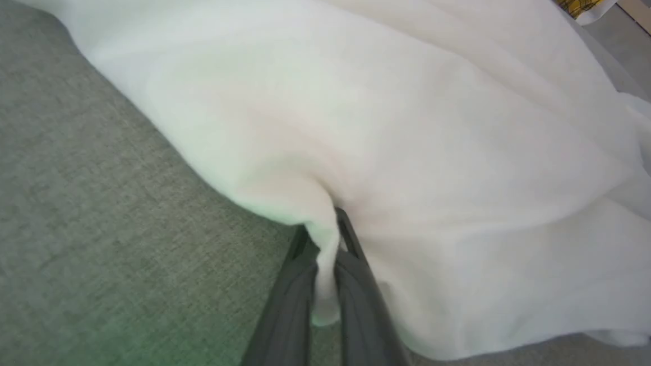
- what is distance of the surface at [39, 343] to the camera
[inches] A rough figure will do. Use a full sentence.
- The camera sees the surface at [39, 343] at a depth of 3 inches.
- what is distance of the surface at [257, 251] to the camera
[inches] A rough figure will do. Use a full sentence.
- The camera sees the surface at [257, 251] at a depth of 4 inches.
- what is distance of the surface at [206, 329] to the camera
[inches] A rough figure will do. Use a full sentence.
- The camera sees the surface at [206, 329] at a depth of 4 inches.
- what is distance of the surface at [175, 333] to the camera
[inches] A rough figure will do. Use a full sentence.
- The camera sees the surface at [175, 333] at a depth of 3 inches.
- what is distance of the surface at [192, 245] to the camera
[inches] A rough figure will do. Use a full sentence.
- The camera sees the surface at [192, 245] at a depth of 4 inches.
